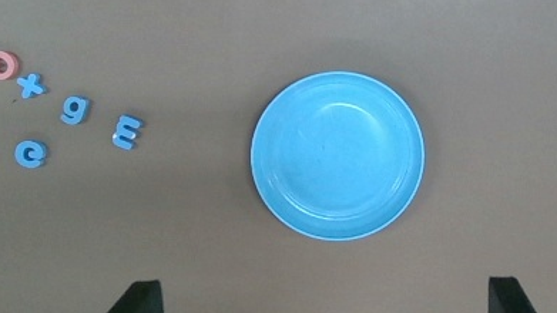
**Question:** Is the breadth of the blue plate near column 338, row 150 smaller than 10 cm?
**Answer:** No.

